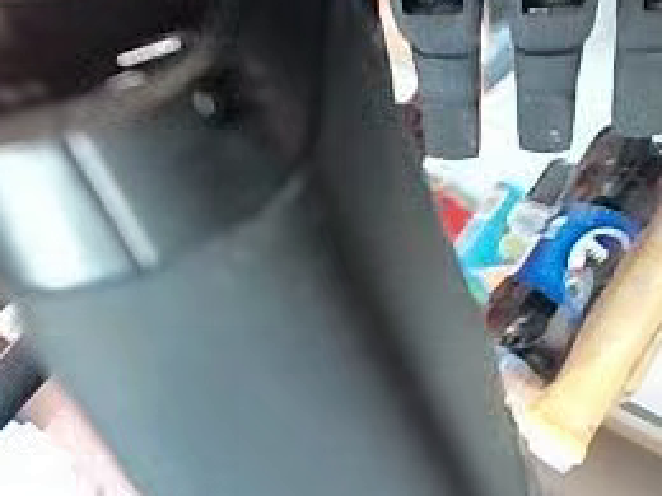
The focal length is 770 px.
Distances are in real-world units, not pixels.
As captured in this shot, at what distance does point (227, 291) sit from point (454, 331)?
0.031 m

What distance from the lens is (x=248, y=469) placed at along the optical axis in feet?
0.256

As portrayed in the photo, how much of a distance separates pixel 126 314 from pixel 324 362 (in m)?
0.017

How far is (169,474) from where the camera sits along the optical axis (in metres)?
0.080

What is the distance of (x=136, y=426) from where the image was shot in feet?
0.246

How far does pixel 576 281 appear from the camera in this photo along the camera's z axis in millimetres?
503

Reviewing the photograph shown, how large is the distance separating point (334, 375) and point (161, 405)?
0.048 ft

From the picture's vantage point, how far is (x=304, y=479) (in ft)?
0.261

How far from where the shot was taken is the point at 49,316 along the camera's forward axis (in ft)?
0.219

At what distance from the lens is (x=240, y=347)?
0.067 meters

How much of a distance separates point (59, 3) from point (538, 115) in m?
0.148

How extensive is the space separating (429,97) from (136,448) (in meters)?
0.098

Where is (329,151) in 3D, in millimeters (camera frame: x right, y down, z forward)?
(0, -8, 62)

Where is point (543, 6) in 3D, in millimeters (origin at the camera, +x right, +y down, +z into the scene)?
(41, -48, 144)

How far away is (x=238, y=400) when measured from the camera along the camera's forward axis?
0.233 ft

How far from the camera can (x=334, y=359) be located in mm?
71

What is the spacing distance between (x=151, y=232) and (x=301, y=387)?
0.022 metres

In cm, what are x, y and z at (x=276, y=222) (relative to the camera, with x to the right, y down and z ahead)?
(-0.4, -0.2, 6.0)
